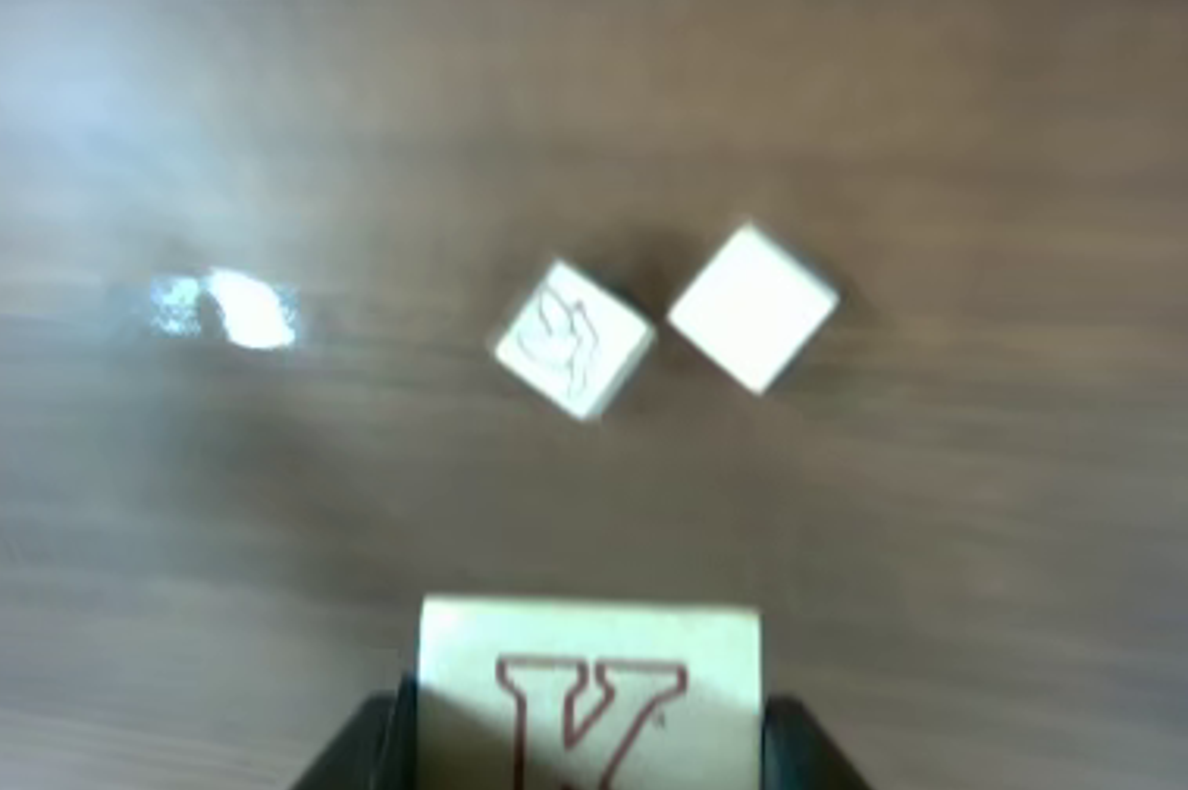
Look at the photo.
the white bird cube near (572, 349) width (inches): 1.3
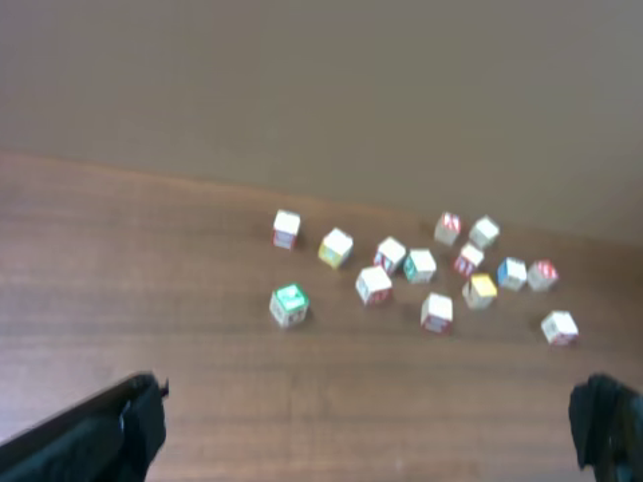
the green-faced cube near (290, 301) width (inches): 1.7
